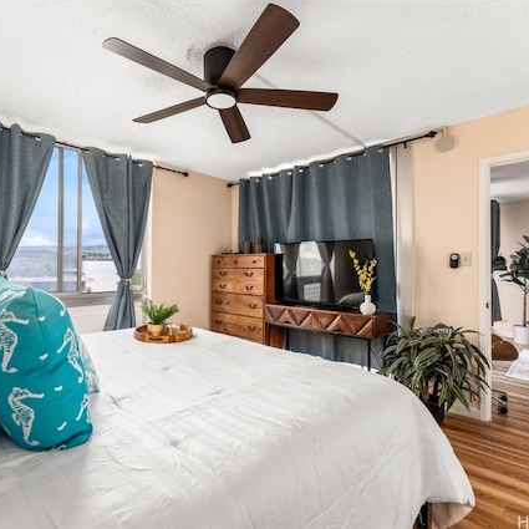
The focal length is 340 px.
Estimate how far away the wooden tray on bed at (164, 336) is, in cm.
219.5
